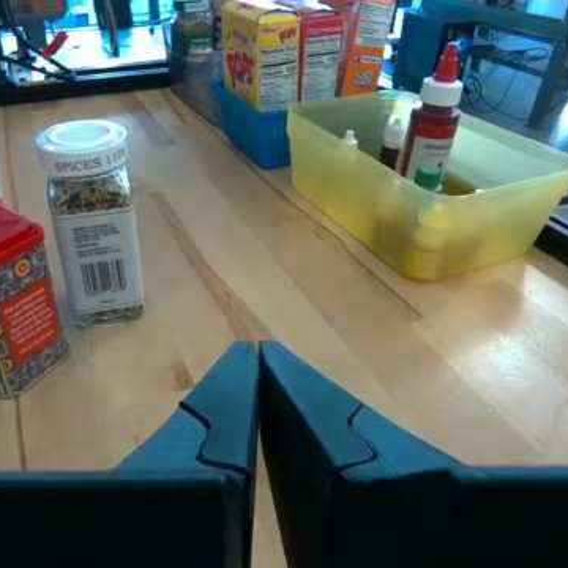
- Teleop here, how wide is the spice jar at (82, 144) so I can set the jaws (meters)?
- 0.041 m
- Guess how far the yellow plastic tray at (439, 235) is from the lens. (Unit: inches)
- 12.3 in
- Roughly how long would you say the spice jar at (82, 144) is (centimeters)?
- 11.1 cm
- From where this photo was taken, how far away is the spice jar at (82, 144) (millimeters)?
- 244 mm
